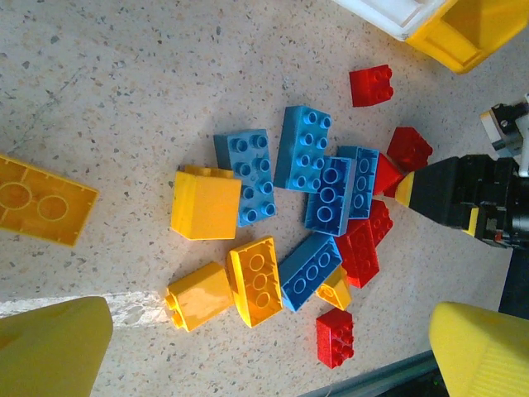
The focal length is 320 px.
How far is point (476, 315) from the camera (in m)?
0.078
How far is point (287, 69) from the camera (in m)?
0.247
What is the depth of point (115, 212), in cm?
19.1
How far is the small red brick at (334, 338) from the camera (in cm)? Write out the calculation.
Actual size ~ 3.6 cm
Edges: (316, 338), (353, 338)
Size in the image = 353 - 316 = 37 px
Distance = focal length * actual size / size in the image = 320 * 3.6 / 37 = 31.1 cm
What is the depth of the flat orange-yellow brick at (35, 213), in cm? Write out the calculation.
Actual size ~ 3.2 cm
Edges: (28, 236), (50, 172)
Size in the image = sqrt((50 - 28)**2 + (236 - 172)**2) = 68 px
Distance = focal length * actual size / size in the image = 320 * 3.2 / 68 = 15.1 cm
